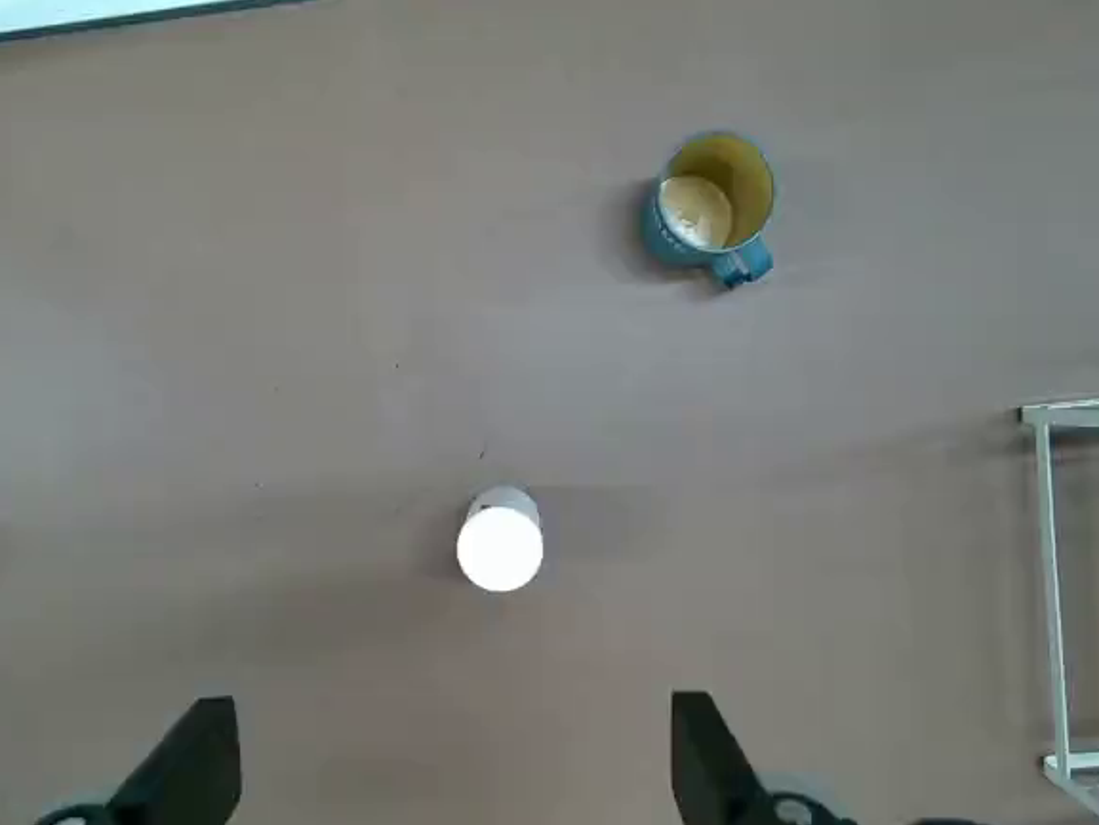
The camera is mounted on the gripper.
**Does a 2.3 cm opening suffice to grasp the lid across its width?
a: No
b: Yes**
a

